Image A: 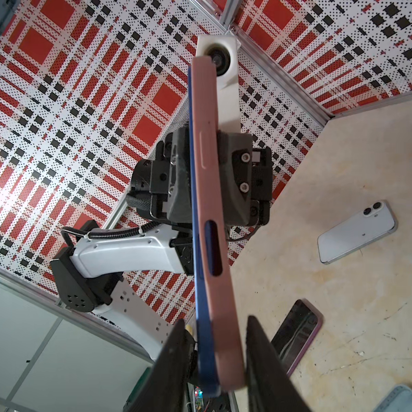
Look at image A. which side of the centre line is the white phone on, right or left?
right
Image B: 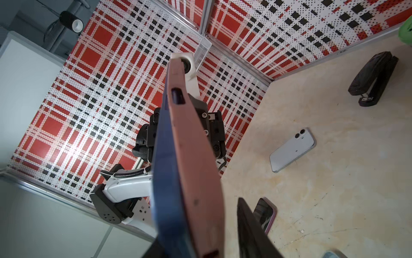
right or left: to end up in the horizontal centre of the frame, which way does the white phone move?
left
